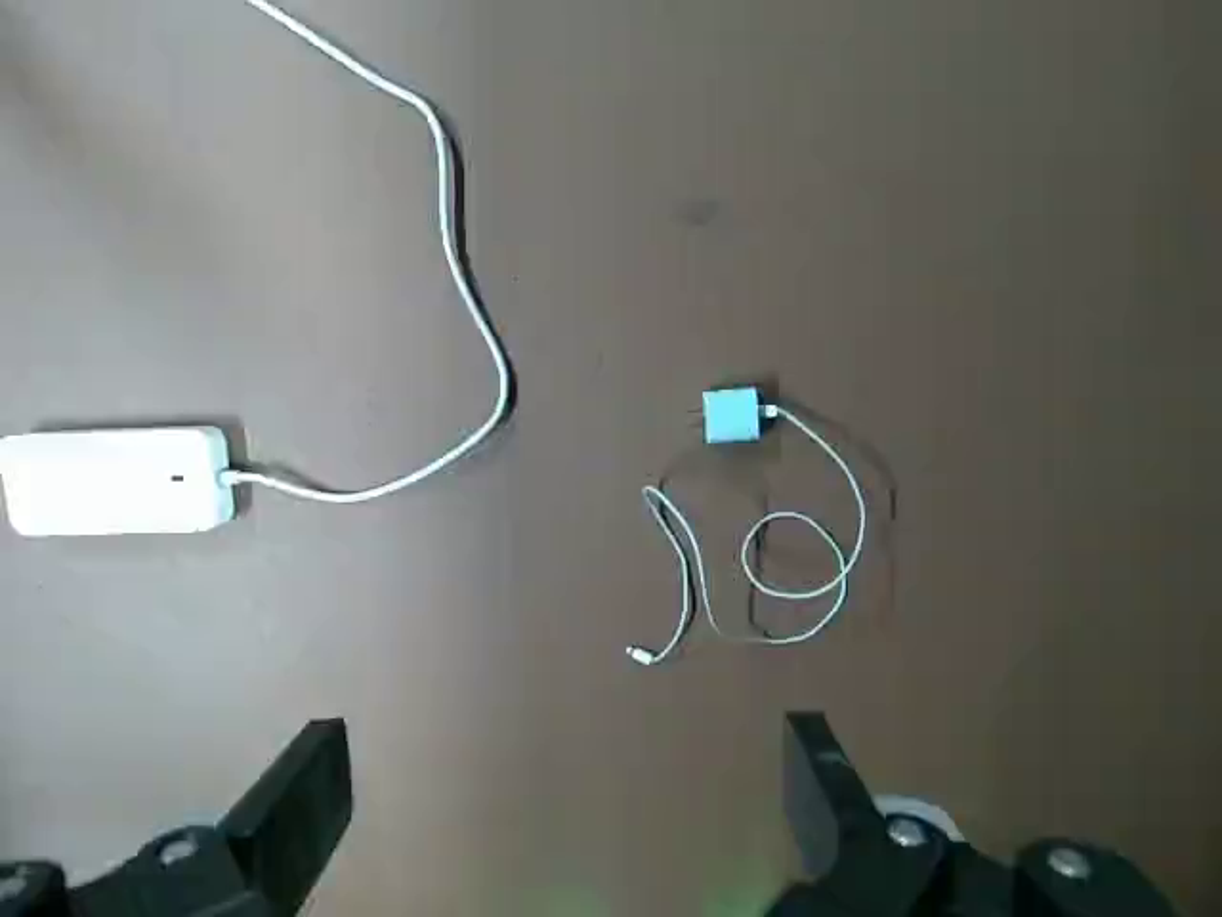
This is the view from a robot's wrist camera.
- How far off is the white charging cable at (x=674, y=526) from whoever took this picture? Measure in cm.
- roughly 64.1cm
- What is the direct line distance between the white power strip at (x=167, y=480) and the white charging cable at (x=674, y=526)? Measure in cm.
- roughly 43.0cm
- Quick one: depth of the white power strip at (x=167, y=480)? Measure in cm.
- roughly 61.5cm
